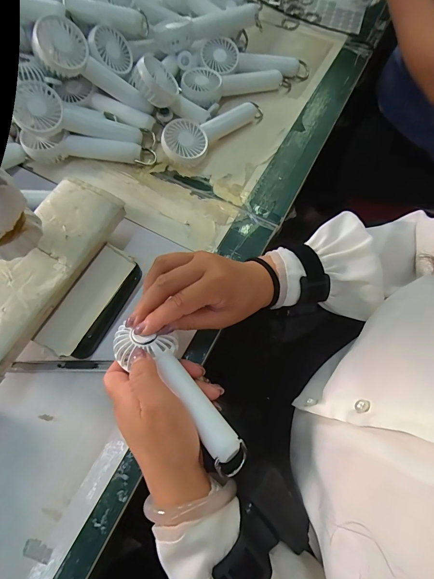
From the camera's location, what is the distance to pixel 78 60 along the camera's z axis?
37.9cm

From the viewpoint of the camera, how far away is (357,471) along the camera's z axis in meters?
0.20

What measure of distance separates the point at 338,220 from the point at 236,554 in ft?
1.02

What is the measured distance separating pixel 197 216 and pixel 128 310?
145mm

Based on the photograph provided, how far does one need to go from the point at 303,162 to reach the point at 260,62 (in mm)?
184

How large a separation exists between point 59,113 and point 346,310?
41.2 cm

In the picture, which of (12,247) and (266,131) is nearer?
(12,247)

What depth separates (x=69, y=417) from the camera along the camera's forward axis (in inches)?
11.84

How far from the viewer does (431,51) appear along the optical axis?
0.43m

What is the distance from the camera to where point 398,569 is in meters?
0.15

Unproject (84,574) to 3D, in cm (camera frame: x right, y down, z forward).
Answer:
(-10.8, 23.2, 25.4)

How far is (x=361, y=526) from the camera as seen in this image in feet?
0.57

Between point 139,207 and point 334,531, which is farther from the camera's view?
point 139,207

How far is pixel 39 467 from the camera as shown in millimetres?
284

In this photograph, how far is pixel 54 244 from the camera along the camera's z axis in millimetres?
312

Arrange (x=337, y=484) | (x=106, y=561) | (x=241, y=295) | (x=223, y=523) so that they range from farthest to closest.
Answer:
(x=106, y=561) > (x=241, y=295) > (x=223, y=523) > (x=337, y=484)

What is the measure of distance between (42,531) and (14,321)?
0.18 metres

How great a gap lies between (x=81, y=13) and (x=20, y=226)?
343 mm

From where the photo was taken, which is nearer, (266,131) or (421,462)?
(421,462)

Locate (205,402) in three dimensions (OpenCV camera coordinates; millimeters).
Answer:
(-9, 94, 260)

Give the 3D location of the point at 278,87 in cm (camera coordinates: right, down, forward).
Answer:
(9.3, -30.2, 46.6)

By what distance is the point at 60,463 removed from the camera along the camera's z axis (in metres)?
0.29

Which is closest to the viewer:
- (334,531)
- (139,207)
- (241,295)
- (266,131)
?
(334,531)
